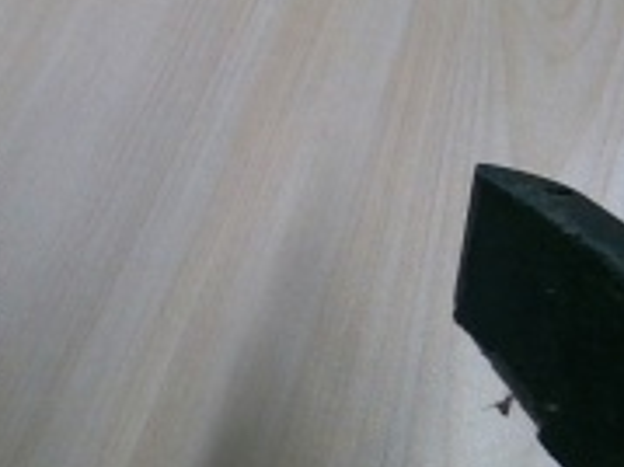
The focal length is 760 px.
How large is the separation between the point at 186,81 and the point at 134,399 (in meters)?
0.08

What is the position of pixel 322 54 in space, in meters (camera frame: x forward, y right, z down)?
(0.186, 0.002, -0.044)

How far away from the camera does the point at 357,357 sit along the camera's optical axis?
15.5 cm

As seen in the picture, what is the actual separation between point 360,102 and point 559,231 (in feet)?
0.32

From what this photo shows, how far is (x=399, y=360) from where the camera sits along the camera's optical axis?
15.6 cm

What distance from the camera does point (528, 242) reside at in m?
0.10

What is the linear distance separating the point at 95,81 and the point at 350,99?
6.1 cm

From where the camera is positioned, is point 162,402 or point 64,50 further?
point 64,50

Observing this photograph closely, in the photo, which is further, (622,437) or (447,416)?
(447,416)

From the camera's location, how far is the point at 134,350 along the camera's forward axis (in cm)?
14.9

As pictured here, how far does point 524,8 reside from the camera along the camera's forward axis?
0.20 m

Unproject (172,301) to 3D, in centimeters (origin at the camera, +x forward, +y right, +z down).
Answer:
(15.4, -2.9, 1.4)

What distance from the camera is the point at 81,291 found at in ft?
0.50

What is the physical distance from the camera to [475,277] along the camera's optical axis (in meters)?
0.11

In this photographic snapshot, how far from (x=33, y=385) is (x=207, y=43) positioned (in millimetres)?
92

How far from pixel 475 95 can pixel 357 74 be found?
1.09 inches

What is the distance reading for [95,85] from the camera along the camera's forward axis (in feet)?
0.57

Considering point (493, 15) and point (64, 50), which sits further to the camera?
point (493, 15)

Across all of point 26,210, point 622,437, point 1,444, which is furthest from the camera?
point 26,210

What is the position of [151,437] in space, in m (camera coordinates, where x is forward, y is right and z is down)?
(0.142, -0.030, 0.038)

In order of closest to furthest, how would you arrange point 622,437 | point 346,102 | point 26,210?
point 622,437
point 26,210
point 346,102

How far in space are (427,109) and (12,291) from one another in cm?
10.3

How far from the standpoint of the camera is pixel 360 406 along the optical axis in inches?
5.96
